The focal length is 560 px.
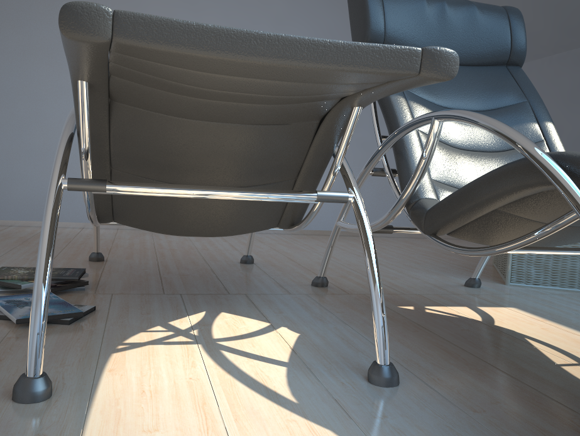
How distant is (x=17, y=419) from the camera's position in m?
1.01

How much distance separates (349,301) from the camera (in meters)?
2.17

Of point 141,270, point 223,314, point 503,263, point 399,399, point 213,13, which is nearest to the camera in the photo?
point 399,399

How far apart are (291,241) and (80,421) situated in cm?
310

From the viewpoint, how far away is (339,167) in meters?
1.49

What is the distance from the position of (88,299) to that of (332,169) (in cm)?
103

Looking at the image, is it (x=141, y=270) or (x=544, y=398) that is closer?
(x=544, y=398)

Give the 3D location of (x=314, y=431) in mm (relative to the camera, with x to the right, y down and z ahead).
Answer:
(45, 394, 1037)

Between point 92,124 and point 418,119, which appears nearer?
point 92,124

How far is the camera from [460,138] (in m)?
1.99

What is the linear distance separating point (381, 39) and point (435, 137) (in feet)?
2.47

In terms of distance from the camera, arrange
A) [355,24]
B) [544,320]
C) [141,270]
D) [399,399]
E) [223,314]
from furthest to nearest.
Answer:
[141,270] > [355,24] > [544,320] > [223,314] > [399,399]

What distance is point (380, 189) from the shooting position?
4.80 metres

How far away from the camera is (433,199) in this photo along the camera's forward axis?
1731mm

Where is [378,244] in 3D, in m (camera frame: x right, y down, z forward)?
(0.67, 0.20, 4.24)

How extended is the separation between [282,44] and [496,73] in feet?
5.51

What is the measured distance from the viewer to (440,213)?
5.10 feet

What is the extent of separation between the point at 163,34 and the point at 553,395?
3.77 feet

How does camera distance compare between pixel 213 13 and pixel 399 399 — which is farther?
pixel 213 13

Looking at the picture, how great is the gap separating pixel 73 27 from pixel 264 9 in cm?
392

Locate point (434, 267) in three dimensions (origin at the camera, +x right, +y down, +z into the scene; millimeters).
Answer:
(826, 283, 3199)

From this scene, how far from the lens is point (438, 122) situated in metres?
1.51

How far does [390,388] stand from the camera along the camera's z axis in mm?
1276
